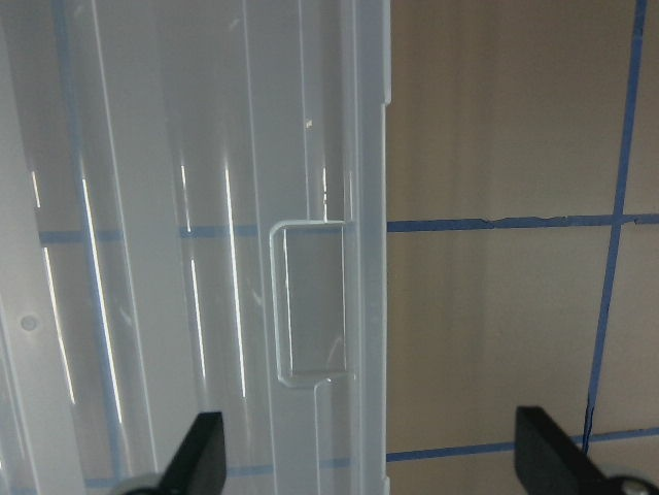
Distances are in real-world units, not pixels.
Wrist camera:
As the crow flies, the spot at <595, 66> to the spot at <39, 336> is 540 mm.
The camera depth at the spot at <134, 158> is 387 mm.
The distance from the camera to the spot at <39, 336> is 411 mm.
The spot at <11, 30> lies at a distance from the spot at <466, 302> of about 440 mm.
